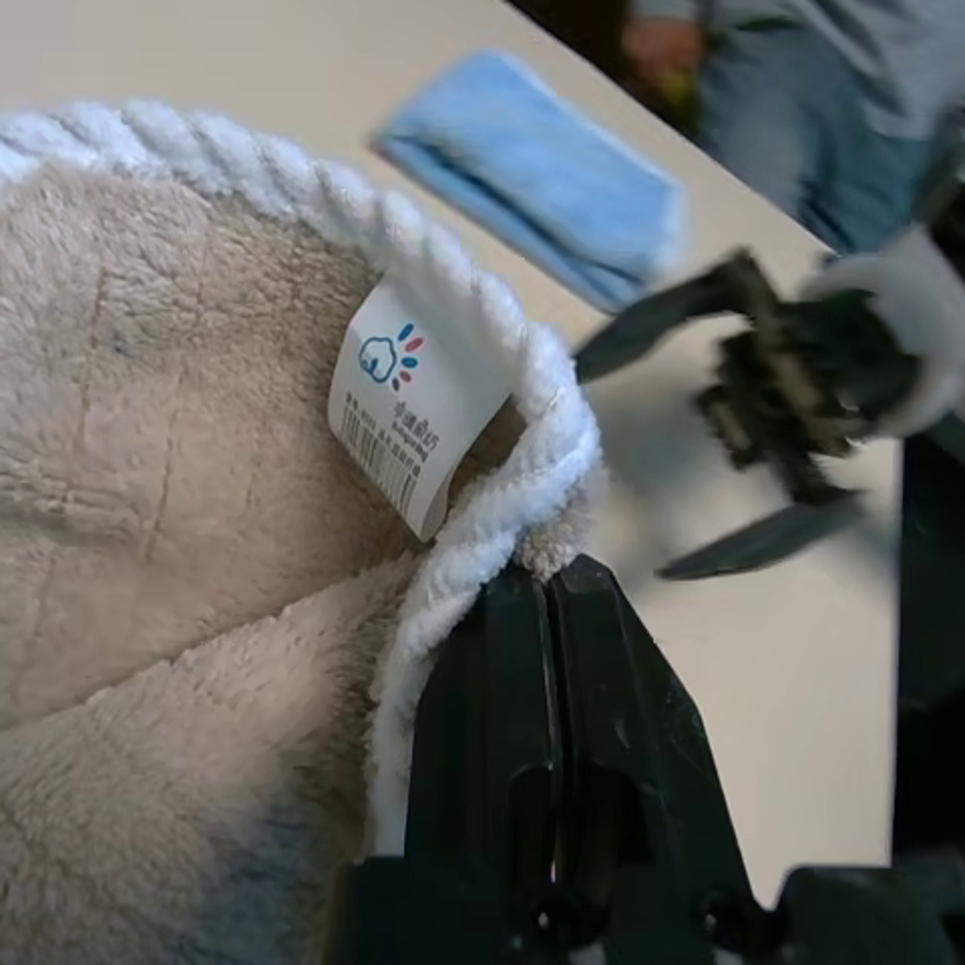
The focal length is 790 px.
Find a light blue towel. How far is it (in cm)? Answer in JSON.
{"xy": [489, 139], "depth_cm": 41.3}
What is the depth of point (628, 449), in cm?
36.0
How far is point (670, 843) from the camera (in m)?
0.068
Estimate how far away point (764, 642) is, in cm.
32.8
